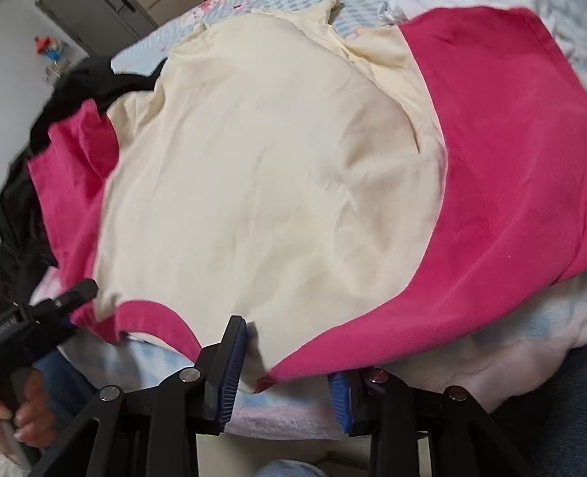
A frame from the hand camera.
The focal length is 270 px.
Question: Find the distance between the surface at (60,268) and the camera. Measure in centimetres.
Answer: 23.4

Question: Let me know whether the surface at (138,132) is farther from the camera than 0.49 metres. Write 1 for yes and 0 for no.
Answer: 0

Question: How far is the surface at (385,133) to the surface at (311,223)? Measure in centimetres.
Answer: 6.3

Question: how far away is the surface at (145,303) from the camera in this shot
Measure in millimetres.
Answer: 172

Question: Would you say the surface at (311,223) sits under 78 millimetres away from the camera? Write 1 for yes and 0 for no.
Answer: 0

